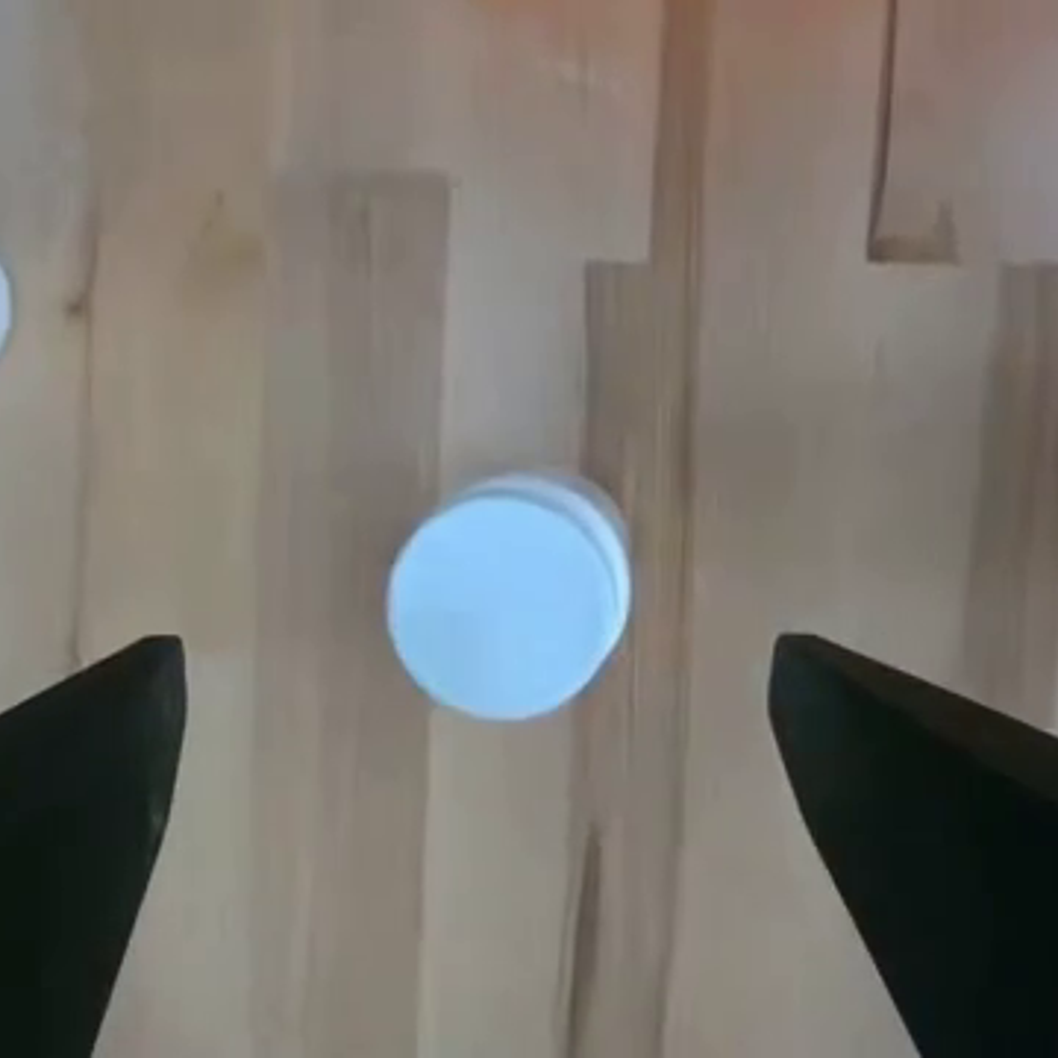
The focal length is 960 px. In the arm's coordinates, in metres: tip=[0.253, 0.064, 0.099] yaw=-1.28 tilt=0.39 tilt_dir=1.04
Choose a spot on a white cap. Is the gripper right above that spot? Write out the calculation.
White cap: pixel (512, 574)
Spot straight below the gripper: (553, 626)
Offset right in the image ~ -0.006 m
Offset up in the image ~ 0.007 m
Image right, in the arm's axes = (cos(yaw), sin(yaw)) = (cos(-1.28), sin(-1.28)) = (0.287, -0.958)
Image up, in the arm's axes = (-sin(yaw), cos(yaw)) = (0.958, 0.287)
Move = offset right * image right + offset up * image up = -0.006 * (0.287, -0.958) + 0.007 * (0.958, 0.287) = (0.005, 0.008) m
Target = tip + move = (0.253, 0.064) + (0.005, 0.008) = (0.258, 0.072) m
Length of the move = sqrt(0.005**2 + 0.008**2) = 0.009 m
Lined up (within 0.02 m)? 0.009 < 0.02, so yes
